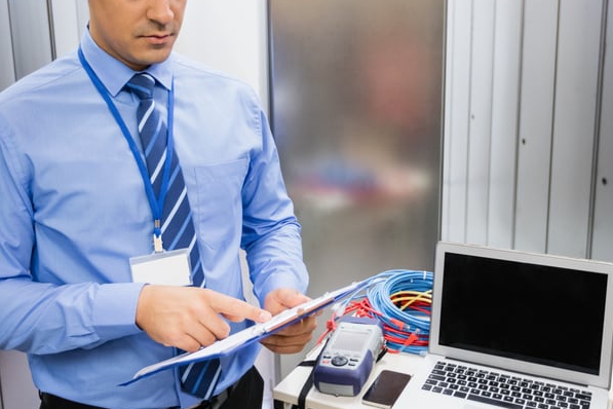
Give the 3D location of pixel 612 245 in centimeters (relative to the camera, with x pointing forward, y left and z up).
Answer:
(259, -126, -16)

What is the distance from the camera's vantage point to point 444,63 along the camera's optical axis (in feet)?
7.84

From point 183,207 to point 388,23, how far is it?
1.38 meters

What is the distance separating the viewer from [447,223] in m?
4.84

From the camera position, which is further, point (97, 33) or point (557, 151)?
point (557, 151)

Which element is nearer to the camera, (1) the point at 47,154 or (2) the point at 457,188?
(1) the point at 47,154

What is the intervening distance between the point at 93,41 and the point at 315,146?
1.26m

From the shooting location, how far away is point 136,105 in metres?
1.22

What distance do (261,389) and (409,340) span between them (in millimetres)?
513

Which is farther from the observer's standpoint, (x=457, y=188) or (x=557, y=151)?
(x=457, y=188)

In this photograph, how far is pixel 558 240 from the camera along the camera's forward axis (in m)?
3.06

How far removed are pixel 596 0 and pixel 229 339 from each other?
92.3 inches

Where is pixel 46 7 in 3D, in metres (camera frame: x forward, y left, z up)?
(2.50, 1.04, 0.79)

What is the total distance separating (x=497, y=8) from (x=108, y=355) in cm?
331

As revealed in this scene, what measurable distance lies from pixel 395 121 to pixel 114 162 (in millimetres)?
1431

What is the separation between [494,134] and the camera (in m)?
3.89

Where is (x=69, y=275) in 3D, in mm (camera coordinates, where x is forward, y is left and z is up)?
(1164, 432, -129)

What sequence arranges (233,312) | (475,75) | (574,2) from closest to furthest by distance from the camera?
1. (233,312)
2. (574,2)
3. (475,75)

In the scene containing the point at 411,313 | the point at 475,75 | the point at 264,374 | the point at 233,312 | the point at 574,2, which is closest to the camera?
the point at 233,312

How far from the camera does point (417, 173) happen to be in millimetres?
2470

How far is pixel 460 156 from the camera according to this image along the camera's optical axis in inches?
178

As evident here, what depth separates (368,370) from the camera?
1.61 metres

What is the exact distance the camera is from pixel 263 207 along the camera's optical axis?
4.80 ft
